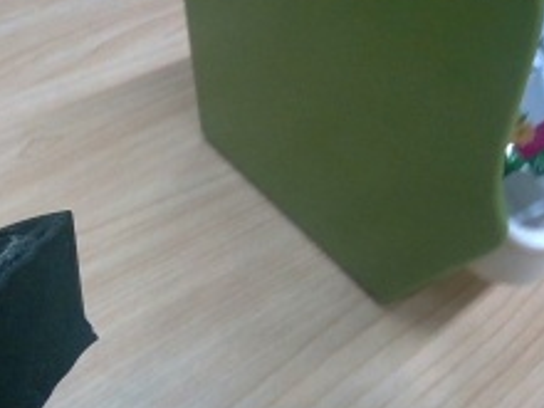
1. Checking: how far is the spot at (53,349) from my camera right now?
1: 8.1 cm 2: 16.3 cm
1
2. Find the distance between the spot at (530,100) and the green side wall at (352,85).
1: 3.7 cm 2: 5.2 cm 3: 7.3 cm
2
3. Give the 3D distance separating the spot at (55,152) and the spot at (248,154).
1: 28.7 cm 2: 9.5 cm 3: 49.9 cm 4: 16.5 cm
2
